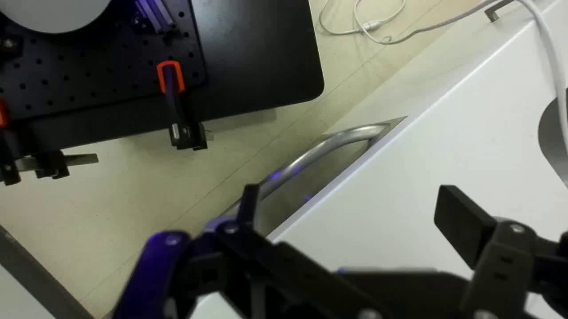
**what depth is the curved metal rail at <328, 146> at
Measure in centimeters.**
Looks like 53.0 cm.

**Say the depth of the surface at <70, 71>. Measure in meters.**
About 0.407 m.

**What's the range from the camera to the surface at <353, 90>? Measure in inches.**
That's 50.1 in.

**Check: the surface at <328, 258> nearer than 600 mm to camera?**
Yep

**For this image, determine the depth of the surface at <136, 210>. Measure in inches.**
I'd estimate 50.0 in.

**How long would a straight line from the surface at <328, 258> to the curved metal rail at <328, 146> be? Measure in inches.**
It comes to 7.4 in.

